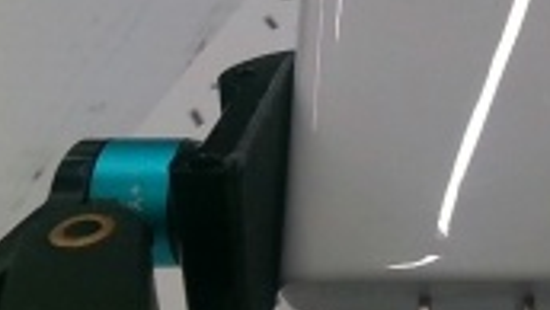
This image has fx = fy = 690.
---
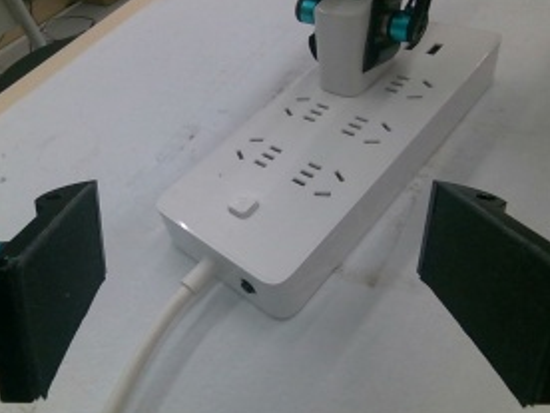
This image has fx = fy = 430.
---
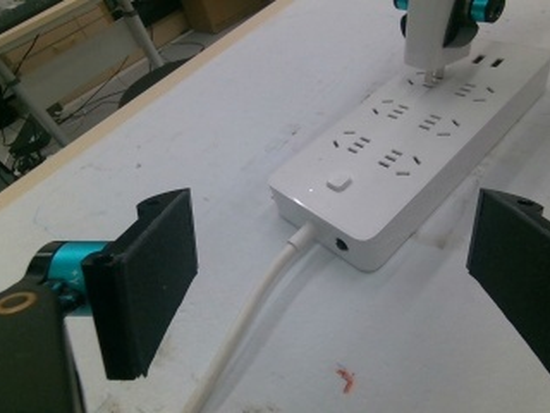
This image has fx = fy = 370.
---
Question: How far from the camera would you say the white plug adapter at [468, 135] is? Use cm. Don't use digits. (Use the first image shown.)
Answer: Nine centimetres.

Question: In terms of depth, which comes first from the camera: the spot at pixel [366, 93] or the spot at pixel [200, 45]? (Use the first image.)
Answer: The spot at pixel [366, 93].

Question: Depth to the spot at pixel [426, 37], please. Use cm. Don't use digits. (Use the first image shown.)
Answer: Ten centimetres.

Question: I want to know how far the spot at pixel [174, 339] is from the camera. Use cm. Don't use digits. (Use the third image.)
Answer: Twenty-one centimetres.

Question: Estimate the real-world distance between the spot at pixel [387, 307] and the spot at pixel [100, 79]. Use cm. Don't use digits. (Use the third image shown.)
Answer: Three hundred twenty-seven centimetres.

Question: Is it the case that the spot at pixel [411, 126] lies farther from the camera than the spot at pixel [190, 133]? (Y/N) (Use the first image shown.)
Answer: N.

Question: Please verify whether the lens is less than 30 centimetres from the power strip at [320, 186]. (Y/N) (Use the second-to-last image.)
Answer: Y.

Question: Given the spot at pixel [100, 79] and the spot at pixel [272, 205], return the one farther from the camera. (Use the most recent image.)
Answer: The spot at pixel [100, 79].

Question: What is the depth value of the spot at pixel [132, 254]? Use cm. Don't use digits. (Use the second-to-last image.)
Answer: Twenty-four centimetres.

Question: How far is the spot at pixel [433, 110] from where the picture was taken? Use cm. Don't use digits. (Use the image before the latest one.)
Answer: Twenty-four centimetres.

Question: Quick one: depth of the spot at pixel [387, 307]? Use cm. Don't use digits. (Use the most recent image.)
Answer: Nineteen centimetres.

